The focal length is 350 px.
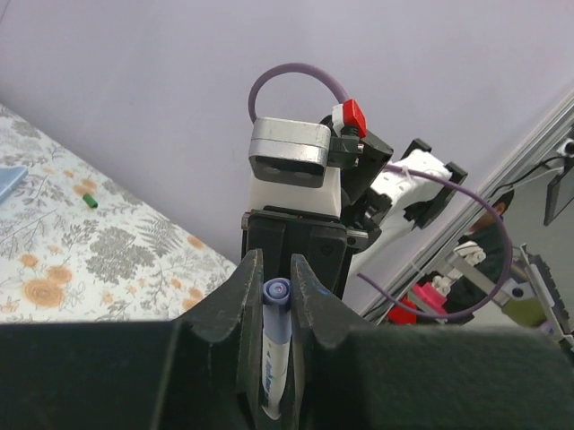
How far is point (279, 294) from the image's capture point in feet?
0.404

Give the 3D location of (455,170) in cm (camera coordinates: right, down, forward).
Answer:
(24.7, -6.7, 49.3)

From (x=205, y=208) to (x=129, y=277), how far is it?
305 millimetres

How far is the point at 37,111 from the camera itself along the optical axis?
30.17 inches

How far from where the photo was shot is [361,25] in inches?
27.13

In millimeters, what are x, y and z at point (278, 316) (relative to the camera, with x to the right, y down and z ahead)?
(-1, 36, 127)

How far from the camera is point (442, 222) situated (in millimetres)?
800

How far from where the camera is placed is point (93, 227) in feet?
1.894

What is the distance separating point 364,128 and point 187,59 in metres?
0.640

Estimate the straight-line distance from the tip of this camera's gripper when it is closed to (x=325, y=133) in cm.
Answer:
7.5

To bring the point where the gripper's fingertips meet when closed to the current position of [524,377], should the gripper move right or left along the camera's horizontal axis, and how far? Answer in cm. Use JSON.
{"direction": "right", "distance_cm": 2.3}

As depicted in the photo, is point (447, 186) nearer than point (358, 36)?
Yes

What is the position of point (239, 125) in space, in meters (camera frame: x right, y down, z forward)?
(-0.087, -0.200, 0.762)

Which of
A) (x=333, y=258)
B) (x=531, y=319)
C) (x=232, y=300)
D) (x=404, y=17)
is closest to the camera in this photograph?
(x=232, y=300)

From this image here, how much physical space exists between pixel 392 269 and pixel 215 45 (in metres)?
0.639

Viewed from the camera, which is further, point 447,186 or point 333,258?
point 447,186

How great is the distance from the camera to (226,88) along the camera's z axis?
0.742 metres

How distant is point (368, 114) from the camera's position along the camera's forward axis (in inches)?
28.79

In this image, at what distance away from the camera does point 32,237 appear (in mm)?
474

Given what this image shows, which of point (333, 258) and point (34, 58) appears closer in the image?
point (333, 258)

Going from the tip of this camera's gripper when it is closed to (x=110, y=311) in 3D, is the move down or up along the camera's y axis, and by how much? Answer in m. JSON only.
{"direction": "down", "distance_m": 0.104}

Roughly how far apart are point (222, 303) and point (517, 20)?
836 mm

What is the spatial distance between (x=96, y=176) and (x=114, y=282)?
1.027 ft

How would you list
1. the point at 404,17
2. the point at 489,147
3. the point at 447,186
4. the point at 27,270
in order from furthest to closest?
1. the point at 489,147
2. the point at 404,17
3. the point at 447,186
4. the point at 27,270

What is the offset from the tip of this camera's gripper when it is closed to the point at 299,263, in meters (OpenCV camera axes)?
(0.008, -0.002, -0.024)

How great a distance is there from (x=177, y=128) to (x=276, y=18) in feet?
1.006

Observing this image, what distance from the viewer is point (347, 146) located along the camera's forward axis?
0.623ft
